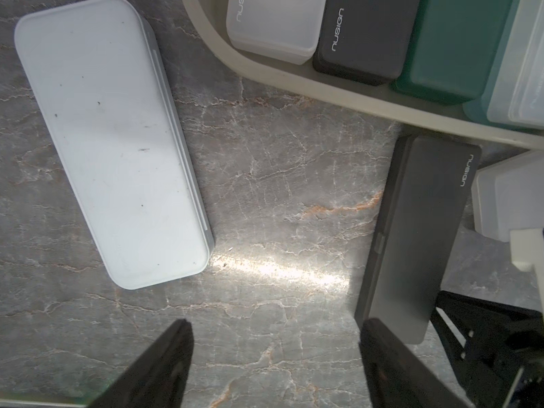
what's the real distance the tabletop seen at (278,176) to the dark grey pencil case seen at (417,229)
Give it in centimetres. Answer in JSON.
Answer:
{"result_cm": 13.9}
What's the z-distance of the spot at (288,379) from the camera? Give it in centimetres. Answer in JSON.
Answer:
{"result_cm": 27.6}
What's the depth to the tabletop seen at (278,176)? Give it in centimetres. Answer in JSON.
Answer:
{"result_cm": 22.1}
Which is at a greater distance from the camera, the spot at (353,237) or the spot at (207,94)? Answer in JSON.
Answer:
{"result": "spot at (353,237)"}
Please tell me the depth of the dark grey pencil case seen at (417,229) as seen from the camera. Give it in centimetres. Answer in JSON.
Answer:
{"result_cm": 21.7}
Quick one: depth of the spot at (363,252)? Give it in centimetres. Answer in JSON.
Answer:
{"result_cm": 24.7}
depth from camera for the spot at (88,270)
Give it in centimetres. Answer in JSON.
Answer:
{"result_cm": 22.7}
